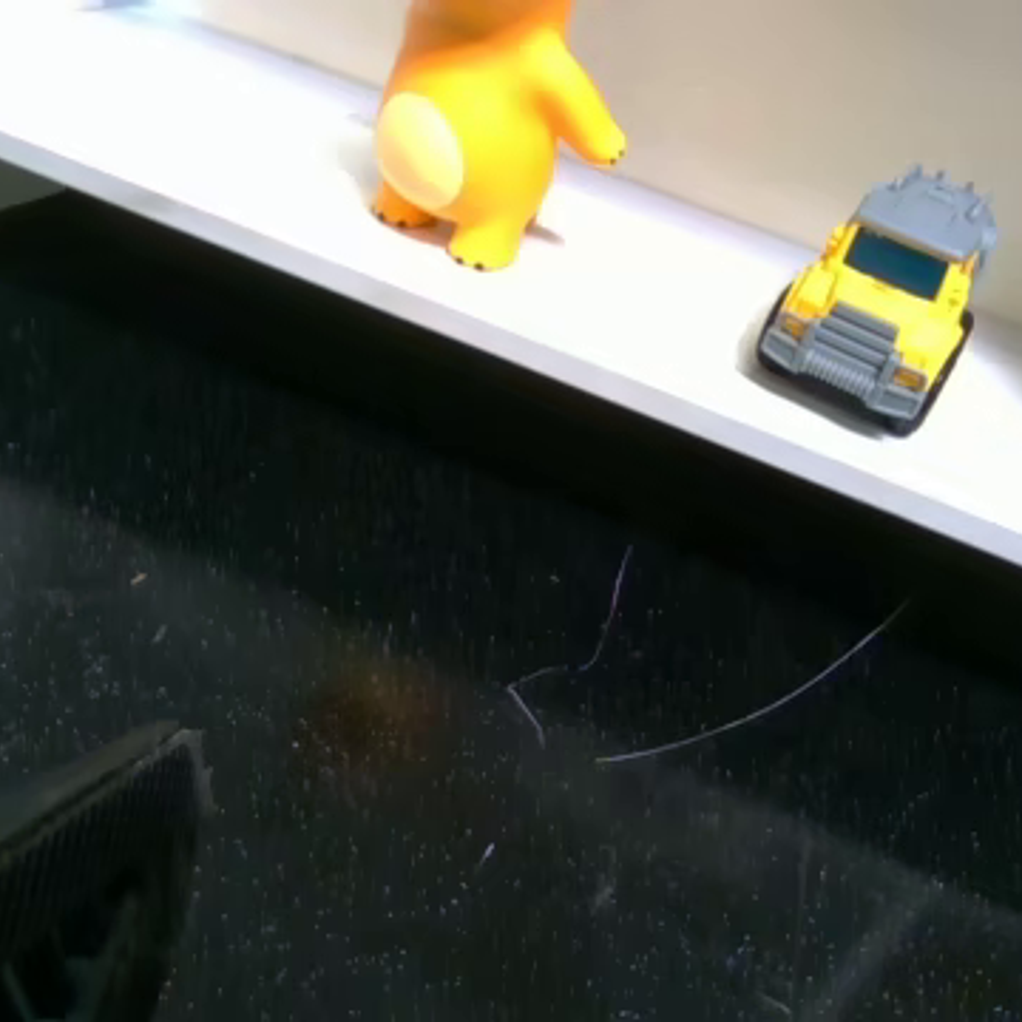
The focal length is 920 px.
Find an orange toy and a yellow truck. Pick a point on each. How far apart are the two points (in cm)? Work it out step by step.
Orange toy: pixel (492, 95), depth ≈ 30.4 cm
Yellow truck: pixel (867, 330), depth ≈ 29.1 cm
Offset across the image ≈ 14.5 cm
Depth offset = 30.4 - 29.1 = 1.3 cm
Total distance = sqrt(offset across the image^2 + depth offset^2) = sqrt(14.5^2 + 1.3^2) = 14.6 cm
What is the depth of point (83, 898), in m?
0.08
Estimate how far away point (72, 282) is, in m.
0.43
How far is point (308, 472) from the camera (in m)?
0.37
